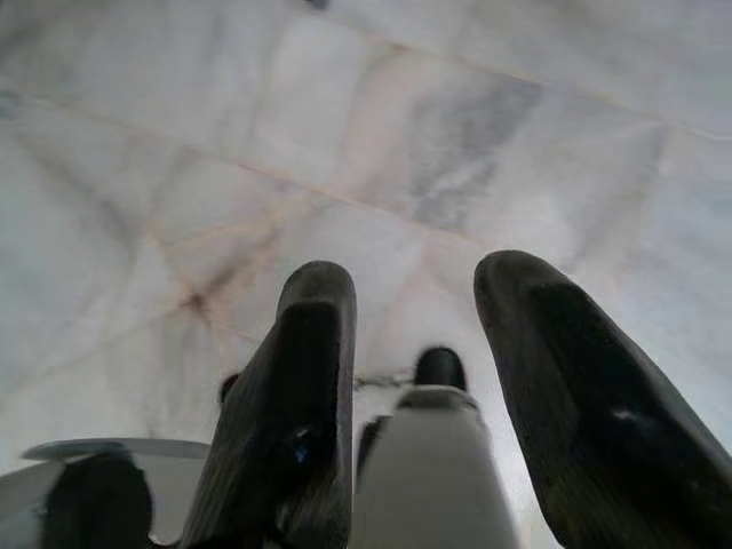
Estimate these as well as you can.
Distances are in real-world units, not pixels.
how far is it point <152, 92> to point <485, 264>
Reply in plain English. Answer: Close to 88.3 centimeters.
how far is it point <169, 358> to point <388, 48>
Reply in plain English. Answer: Close to 57.3 centimeters.
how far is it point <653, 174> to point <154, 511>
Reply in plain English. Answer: Close to 69.2 centimeters.
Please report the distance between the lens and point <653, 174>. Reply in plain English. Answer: Its depth is about 62.7 centimeters.
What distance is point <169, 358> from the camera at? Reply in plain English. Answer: Estimated at 69.2 centimeters.
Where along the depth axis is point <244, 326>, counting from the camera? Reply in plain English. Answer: 67.8 centimeters.
